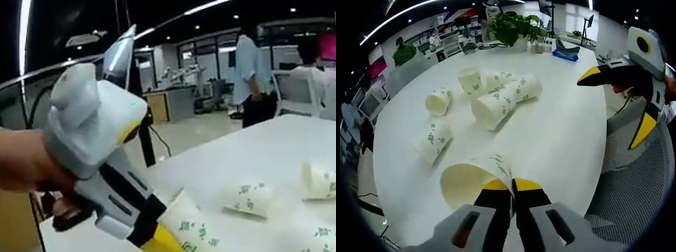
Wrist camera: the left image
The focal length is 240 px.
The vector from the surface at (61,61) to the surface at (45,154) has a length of 6298 millimeters.
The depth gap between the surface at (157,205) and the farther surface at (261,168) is 297 millimeters.
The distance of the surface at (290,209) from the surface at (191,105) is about 4871 millimeters.
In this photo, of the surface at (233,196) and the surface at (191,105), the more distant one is the surface at (191,105).
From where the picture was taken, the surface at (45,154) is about 197 millimeters away.
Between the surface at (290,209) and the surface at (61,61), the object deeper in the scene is the surface at (61,61).
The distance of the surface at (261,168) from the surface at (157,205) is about 382 millimeters.
